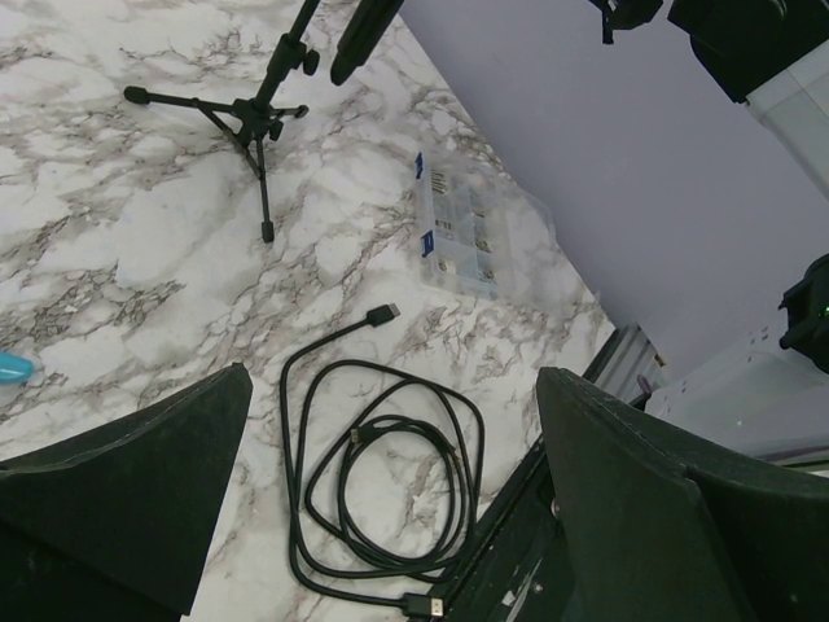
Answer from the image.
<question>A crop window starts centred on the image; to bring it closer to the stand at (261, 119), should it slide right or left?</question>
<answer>Left</answer>
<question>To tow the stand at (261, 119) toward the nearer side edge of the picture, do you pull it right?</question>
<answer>No</answer>
